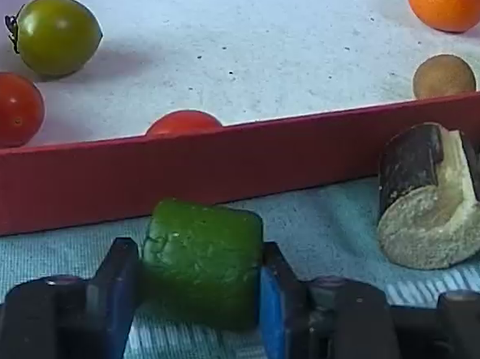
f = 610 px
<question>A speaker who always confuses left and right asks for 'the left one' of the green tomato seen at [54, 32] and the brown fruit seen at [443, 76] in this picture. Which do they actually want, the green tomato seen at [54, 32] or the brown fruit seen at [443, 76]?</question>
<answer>the brown fruit</answer>
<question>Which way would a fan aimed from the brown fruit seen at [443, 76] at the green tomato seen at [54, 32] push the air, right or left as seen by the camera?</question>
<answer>left</answer>
